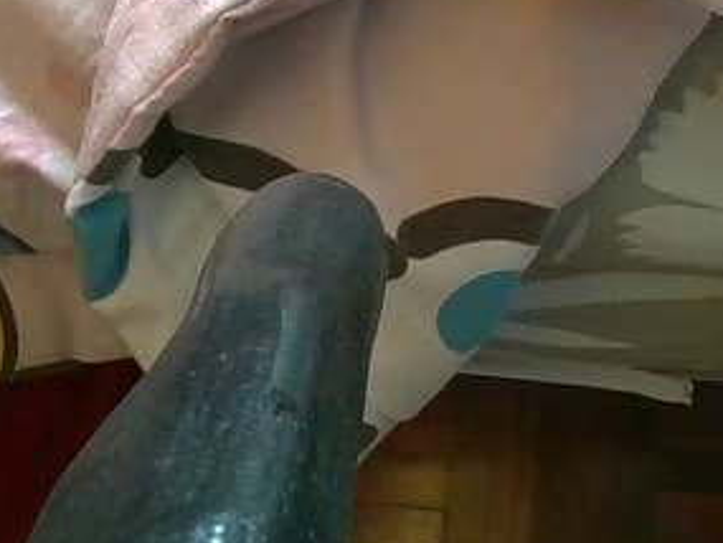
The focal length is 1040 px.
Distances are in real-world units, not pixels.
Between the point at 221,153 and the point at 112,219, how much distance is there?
2.6 cm

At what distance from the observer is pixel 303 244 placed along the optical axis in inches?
3.35

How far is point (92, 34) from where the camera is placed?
0.224m

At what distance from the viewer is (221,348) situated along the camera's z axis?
69mm

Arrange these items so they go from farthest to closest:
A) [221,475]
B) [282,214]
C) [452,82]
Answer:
[452,82] → [282,214] → [221,475]

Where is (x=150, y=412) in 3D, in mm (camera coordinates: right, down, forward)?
(-13, 8, 65)

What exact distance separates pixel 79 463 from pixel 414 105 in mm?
161

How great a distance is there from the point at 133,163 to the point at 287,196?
0.129m

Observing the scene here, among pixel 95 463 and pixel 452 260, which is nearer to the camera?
pixel 95 463

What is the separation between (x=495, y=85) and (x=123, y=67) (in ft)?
0.247

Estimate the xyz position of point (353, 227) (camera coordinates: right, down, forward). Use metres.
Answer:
(-0.001, -0.004, 0.095)

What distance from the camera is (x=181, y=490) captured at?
6.0cm

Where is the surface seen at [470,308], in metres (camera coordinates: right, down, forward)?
(0.025, 0.008, 0.236)

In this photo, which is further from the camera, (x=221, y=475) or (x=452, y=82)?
(x=452, y=82)

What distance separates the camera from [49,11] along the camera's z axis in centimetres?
23.3

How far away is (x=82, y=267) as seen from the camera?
23.0cm

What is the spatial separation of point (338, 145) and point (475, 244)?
0.038 m

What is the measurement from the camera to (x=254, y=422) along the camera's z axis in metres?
0.063

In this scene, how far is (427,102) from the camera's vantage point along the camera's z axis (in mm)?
217

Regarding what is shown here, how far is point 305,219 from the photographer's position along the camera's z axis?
91mm

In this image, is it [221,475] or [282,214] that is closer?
[221,475]

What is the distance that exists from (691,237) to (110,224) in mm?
143

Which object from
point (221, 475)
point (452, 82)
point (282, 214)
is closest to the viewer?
point (221, 475)
